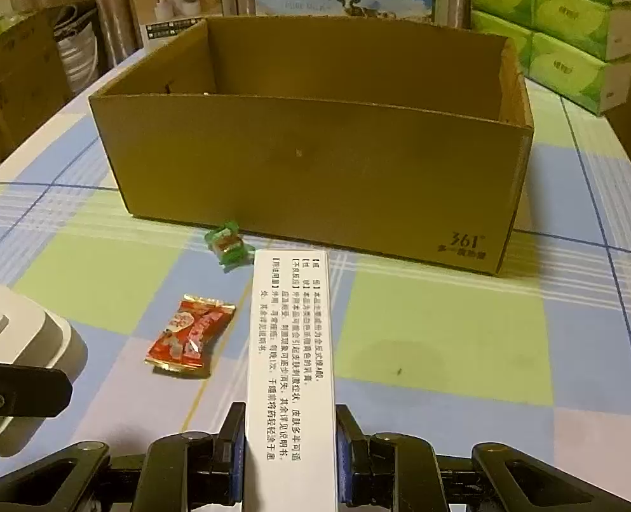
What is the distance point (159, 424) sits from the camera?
27.3 centimetres

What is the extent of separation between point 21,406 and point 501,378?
27.6 cm

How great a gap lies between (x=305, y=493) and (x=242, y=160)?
284 mm

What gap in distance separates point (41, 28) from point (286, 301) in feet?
5.109

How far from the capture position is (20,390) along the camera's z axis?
5.41 inches

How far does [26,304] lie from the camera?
170 mm

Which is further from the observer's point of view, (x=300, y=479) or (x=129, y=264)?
(x=129, y=264)

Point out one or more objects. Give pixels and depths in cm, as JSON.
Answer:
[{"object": "long white medicine carton", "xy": [291, 370], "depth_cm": 12.7}, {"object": "packet", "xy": [191, 336], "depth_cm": 30.4}, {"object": "candy", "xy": [227, 242], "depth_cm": 38.4}]

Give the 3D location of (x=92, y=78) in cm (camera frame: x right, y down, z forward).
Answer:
(-81.3, -67.9, 154.4)

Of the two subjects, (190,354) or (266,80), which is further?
(266,80)

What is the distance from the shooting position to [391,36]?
17.90 inches

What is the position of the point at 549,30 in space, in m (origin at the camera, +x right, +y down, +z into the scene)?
(0.339, -0.334, 0.575)

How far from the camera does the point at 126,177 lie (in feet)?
1.324

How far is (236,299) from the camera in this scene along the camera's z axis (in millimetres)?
353

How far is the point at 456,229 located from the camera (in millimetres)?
340

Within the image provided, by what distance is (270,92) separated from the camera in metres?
0.541

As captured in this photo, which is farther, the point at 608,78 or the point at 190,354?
the point at 608,78
